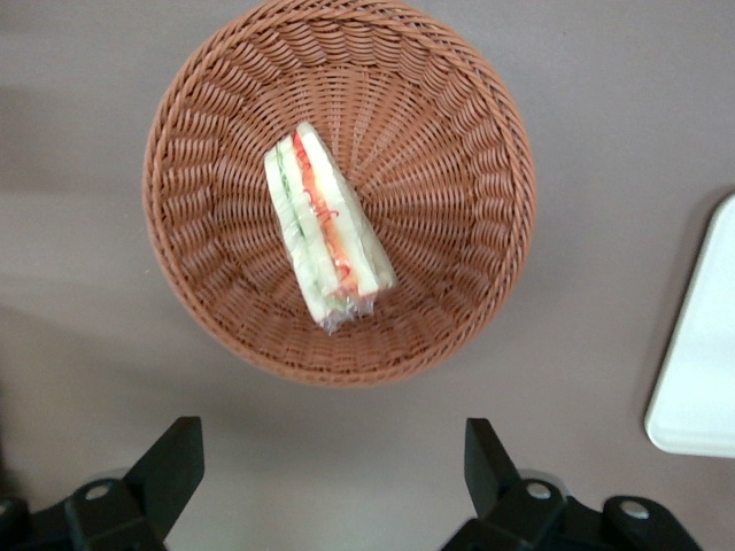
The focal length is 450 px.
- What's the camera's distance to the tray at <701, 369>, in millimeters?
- Maybe 423 mm.
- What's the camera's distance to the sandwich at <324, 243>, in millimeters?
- Maybe 290 mm.
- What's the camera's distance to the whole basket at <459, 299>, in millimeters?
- Maybe 371 mm.
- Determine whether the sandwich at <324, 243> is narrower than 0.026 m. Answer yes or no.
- No.
